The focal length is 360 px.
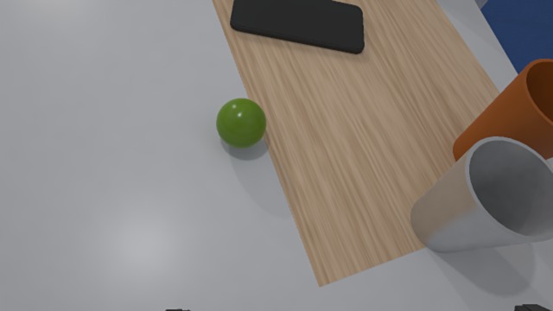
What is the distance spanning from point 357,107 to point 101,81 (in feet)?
0.80

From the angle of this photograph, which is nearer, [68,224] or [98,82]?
[68,224]

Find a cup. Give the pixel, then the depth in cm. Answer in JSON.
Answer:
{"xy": [500, 191], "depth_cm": 28.9}

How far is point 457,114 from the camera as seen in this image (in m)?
0.39

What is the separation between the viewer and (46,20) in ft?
1.13

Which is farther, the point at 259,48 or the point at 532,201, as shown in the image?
the point at 259,48

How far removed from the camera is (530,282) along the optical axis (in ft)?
1.03

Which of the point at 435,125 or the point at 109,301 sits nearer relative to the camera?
the point at 109,301

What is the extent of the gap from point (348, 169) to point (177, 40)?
0.21 m

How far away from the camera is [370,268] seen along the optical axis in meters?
0.29

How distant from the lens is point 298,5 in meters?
0.41

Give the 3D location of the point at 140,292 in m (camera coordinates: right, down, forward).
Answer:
(-0.096, 0.097, 0.256)

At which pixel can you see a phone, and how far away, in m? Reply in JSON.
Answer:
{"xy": [302, 22], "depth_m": 0.394}

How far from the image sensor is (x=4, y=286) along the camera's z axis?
0.24 meters

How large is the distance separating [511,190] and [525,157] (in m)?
0.03

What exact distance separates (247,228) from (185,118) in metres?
0.11

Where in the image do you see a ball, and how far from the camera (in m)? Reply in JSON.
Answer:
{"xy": [241, 123], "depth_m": 0.286}

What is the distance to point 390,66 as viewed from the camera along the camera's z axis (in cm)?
40.0

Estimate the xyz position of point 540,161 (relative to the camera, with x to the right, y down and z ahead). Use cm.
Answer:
(18.8, 0.5, 25.8)

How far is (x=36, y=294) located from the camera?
0.799 feet
